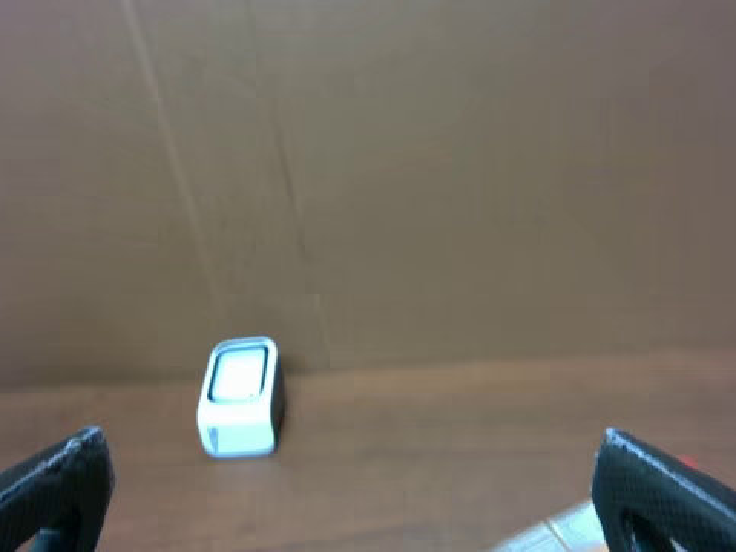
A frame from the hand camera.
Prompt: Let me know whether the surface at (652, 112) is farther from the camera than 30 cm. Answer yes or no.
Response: Yes.

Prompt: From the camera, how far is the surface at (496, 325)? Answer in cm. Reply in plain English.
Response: About 66.1 cm from the camera.

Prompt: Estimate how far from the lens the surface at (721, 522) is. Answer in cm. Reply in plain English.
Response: About 6.5 cm from the camera.

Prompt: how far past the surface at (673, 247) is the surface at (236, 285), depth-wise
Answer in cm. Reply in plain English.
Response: Close to 9.0 cm.

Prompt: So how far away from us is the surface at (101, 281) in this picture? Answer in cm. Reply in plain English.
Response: The depth is 70.5 cm.

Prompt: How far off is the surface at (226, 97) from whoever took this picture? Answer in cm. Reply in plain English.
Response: 57.1 cm from the camera.

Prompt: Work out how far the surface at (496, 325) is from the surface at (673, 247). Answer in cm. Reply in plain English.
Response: The distance is about 22.5 cm.

